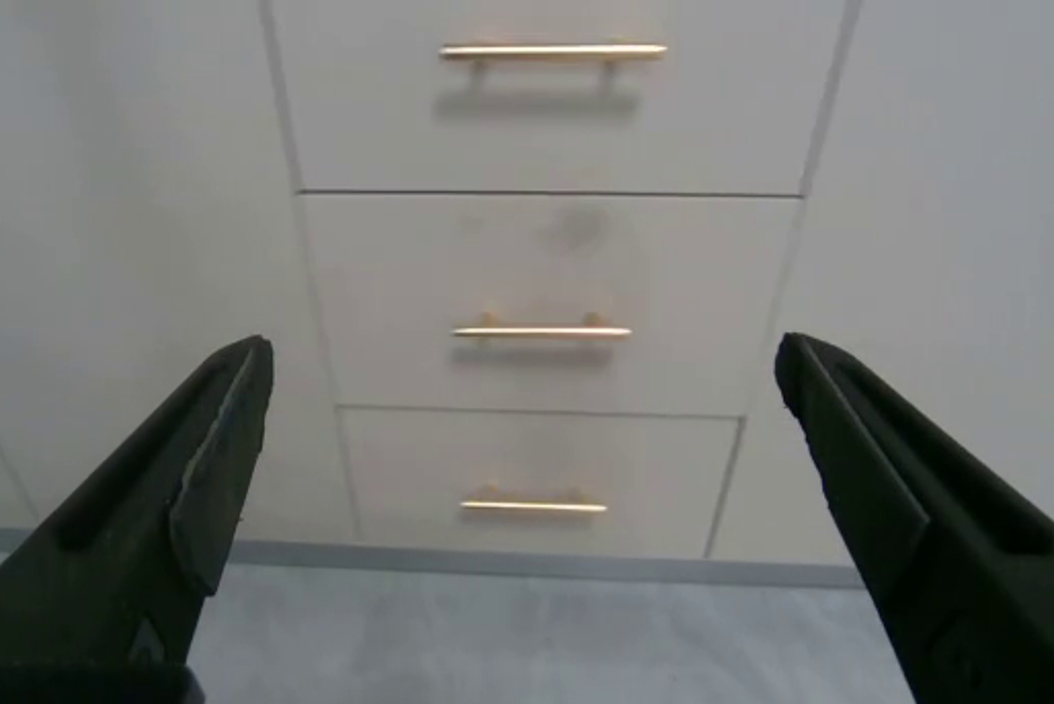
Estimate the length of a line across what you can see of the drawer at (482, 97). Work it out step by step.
Physical size ≈ 39.8 cm
Opposite edges: (288, 97), (821, 97)
Size in pixels = 821 − 288 = 533 px
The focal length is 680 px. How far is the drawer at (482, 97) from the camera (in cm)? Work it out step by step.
Depth = focal length × physical size ÷ size in pixels = 680 × 39.8 ÷ 533 = 50.8 cm
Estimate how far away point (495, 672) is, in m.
0.764
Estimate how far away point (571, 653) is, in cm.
78.0
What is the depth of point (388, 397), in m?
0.690
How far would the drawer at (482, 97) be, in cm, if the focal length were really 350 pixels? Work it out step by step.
Depth = focal length × physical size ÷ size in pixels = 350 × 39.8 ÷ 533 = 26.1 cm
